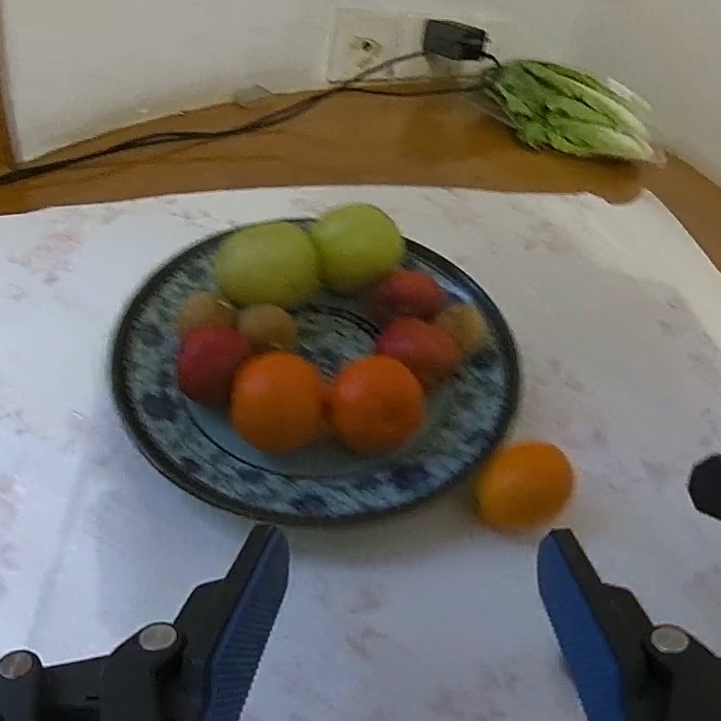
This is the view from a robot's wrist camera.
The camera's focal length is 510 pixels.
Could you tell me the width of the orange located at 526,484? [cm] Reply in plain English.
A gripper closing on the orange located at 526,484 needs an opening of about 3.7 cm.
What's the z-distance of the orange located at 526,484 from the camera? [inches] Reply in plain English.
The estimated depth of the orange located at 526,484 from the camera is 6.9 in.
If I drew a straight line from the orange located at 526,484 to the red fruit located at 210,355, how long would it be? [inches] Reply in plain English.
In the real scene, the orange located at 526,484 and the red fruit located at 210,355 are separated by 4.8 in, point to point.
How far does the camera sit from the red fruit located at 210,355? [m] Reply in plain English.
The red fruit located at 210,355 lies at roughly 0.173 m from the camera.
